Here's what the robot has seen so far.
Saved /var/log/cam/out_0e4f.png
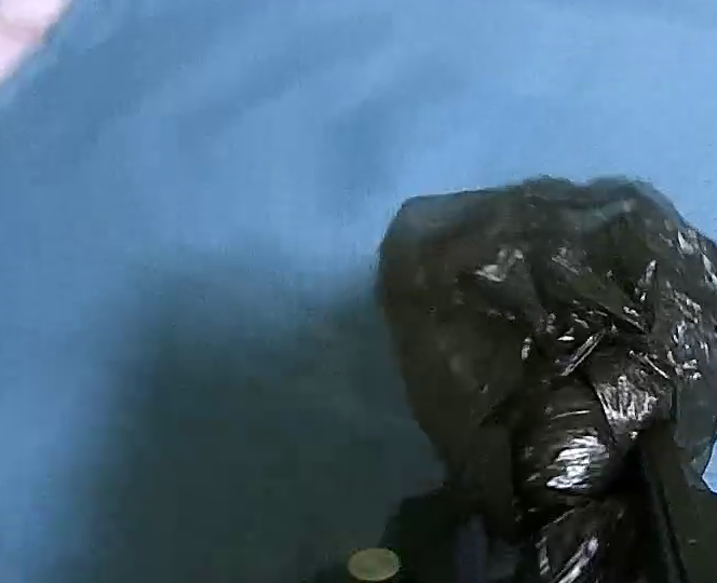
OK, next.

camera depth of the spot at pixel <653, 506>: 3 in
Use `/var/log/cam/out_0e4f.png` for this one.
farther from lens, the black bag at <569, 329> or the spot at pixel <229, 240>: The spot at pixel <229, 240>
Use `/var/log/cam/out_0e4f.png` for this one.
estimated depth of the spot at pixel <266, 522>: 7 in
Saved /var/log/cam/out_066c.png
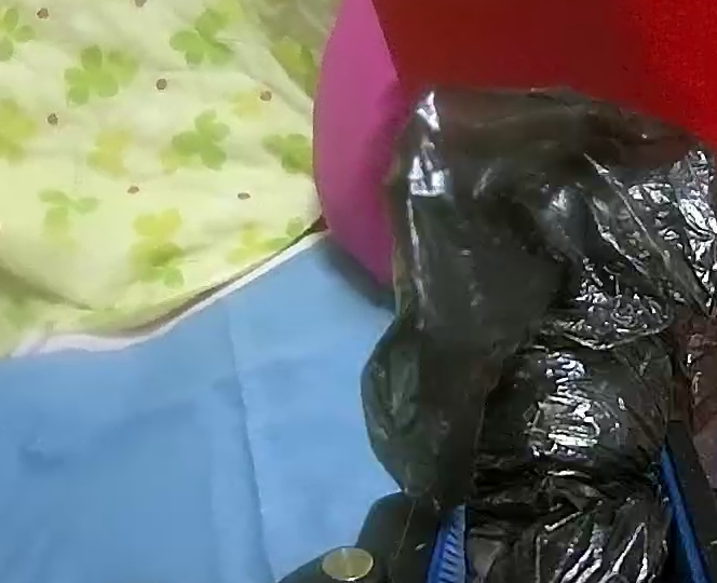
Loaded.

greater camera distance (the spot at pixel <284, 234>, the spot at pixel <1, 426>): The spot at pixel <284, 234>
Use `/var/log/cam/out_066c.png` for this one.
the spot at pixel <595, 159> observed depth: 4 in
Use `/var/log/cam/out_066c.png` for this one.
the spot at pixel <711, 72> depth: 10 in
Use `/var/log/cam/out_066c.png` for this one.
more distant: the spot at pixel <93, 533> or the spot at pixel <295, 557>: The spot at pixel <93, 533>
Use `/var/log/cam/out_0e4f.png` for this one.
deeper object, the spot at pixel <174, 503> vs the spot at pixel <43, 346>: The spot at pixel <43, 346>
